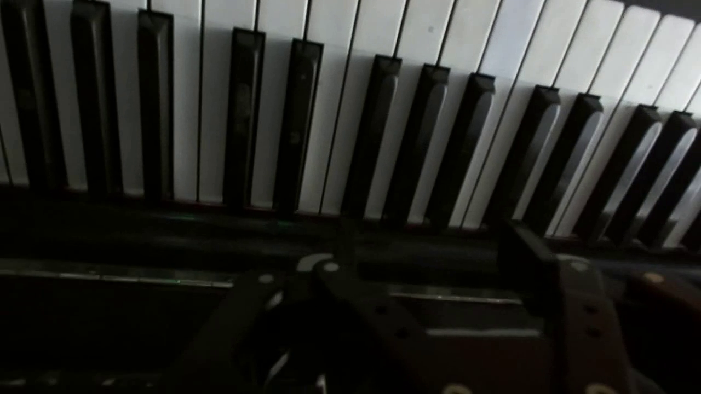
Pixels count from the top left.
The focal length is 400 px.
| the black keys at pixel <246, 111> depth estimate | 8 in |
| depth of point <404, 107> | 9 in |
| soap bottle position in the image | Not in this picture |
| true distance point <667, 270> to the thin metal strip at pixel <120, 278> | 14 in |
